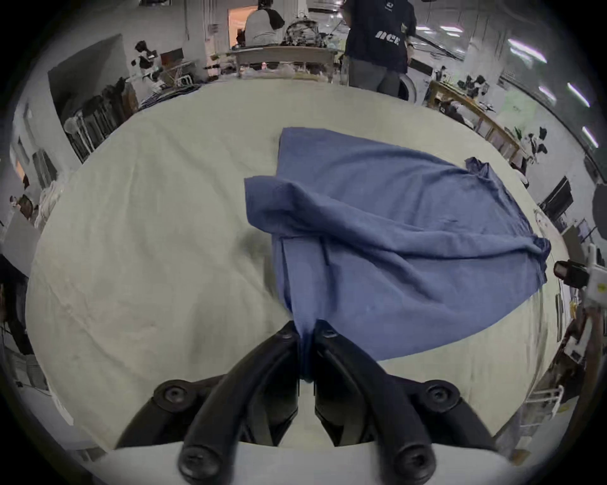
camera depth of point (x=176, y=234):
0.16 metres
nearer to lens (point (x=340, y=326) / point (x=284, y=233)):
point (x=340, y=326)
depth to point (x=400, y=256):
0.18 metres
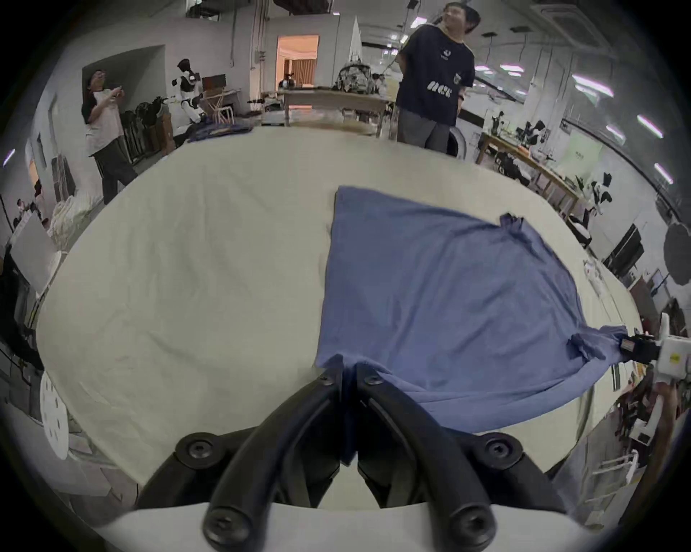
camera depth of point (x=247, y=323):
0.21 metres
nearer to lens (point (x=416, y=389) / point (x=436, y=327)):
point (x=416, y=389)
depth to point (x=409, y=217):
0.38 metres
